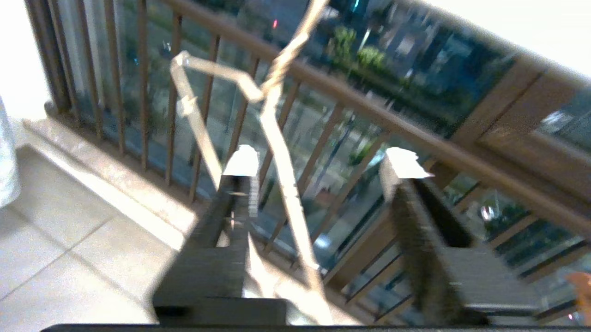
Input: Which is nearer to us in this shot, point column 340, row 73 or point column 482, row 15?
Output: point column 482, row 15
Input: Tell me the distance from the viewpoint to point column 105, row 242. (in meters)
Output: 1.279
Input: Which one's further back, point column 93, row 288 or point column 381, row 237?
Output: point column 93, row 288
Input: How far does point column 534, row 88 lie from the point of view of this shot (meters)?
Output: 0.551
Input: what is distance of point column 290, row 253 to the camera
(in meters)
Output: 1.123
